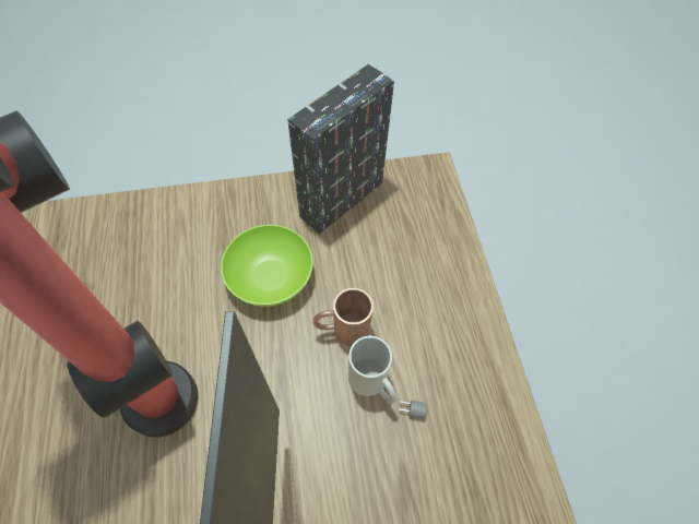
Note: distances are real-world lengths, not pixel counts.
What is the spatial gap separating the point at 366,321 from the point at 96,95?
6.656 ft

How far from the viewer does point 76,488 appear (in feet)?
2.61

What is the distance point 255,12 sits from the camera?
2.57 metres

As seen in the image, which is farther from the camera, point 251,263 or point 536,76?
point 536,76

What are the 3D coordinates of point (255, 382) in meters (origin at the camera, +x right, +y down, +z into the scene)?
(-0.097, 0.124, 0.525)

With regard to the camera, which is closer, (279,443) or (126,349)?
(126,349)

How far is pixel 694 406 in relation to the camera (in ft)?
5.39

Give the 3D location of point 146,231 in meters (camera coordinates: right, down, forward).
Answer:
(-0.408, -0.060, 1.024)

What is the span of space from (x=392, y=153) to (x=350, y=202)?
116.7 cm

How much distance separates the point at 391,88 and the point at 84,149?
1734 millimetres

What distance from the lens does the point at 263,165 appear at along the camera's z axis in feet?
6.88

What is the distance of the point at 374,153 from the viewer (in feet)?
3.18

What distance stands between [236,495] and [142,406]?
1.261ft

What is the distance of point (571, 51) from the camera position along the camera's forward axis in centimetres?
246.6

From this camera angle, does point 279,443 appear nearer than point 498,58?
Yes

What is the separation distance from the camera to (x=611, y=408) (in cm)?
163.7

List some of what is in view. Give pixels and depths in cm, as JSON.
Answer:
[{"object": "bowl", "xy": [267, 265], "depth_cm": 98.7}, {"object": "charger", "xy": [416, 408], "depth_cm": 84.0}, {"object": "mug", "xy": [352, 311], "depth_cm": 93.5}, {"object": "box", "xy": [341, 146], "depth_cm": 86.4}]

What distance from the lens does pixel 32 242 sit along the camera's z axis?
1.581ft
